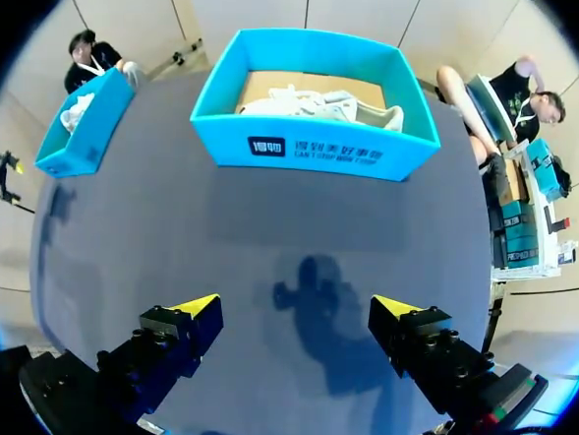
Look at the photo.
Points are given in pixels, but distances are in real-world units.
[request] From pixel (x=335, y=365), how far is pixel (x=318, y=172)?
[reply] 14.0in
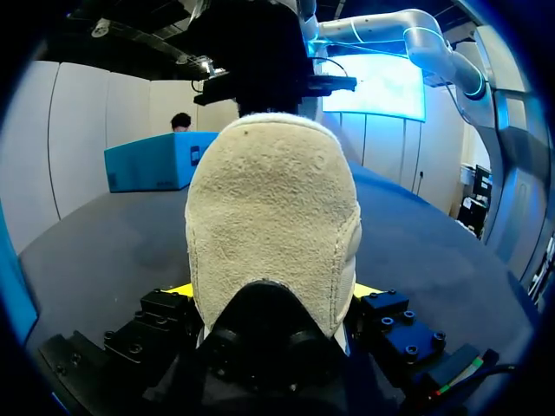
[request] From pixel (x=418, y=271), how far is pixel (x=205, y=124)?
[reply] 115.5in
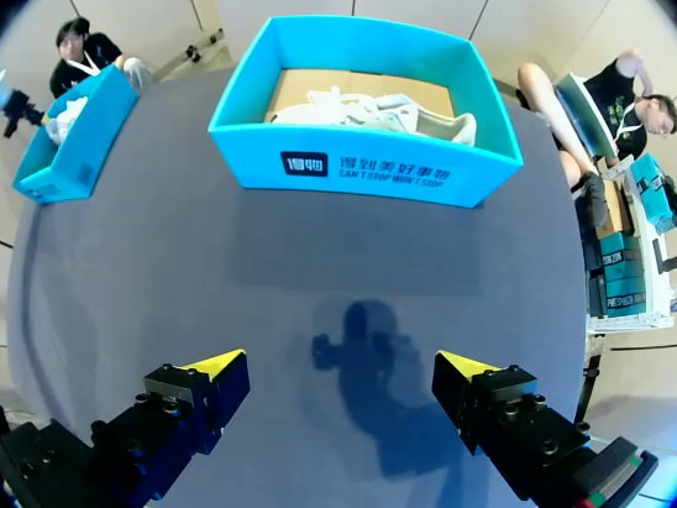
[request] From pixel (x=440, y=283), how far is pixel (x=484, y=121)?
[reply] 10.3in
